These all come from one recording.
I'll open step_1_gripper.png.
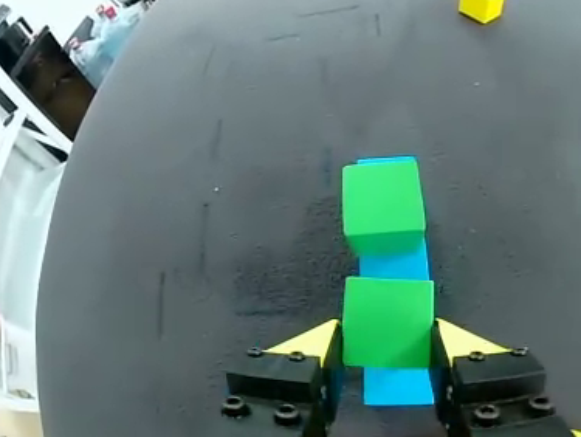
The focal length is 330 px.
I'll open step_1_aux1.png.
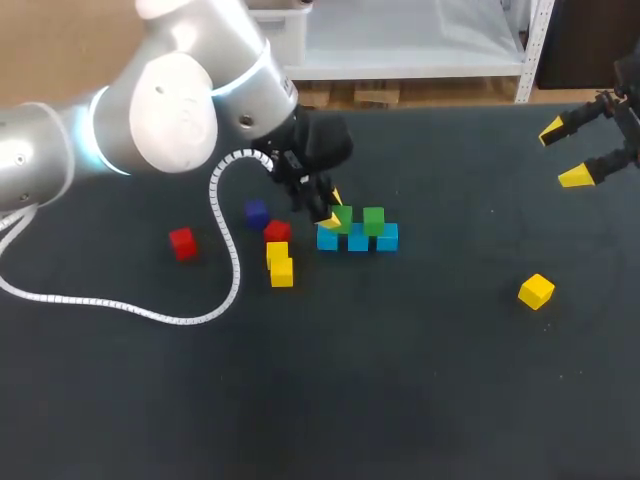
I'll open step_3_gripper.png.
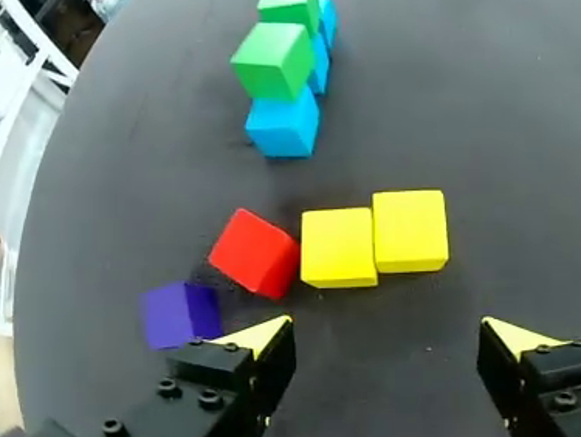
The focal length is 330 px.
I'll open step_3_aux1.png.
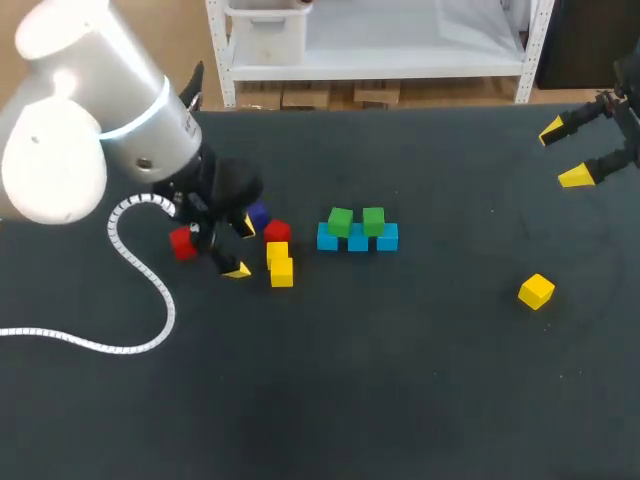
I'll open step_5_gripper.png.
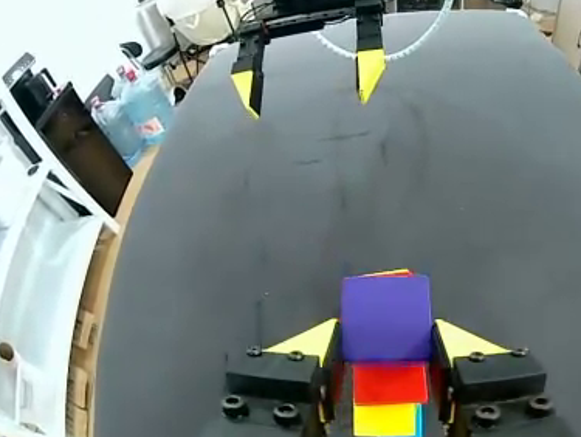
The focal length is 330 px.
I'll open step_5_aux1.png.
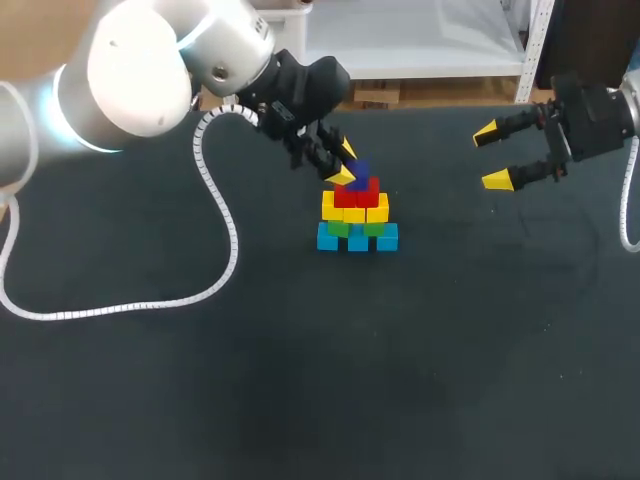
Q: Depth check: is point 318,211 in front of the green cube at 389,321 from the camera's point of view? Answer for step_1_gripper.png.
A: nope
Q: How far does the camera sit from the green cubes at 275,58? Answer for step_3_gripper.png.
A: Looks like 14.1 centimetres.
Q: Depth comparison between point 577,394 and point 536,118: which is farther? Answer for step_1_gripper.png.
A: Point 536,118 is the more distant one.
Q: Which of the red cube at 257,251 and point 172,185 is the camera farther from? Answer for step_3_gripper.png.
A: Point 172,185, by depth.
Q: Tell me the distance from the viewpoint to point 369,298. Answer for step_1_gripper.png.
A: 11.0 centimetres, roughly.
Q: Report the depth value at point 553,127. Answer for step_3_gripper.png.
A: I'd say 14.3 centimetres.
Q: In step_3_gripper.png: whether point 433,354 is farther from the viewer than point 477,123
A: nope
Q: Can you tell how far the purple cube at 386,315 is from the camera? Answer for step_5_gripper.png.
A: 10.2 centimetres or so.
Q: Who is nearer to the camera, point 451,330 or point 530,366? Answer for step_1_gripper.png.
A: Point 530,366, I think.
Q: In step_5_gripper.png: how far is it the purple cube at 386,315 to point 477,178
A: Straight line: 25.4 centimetres.
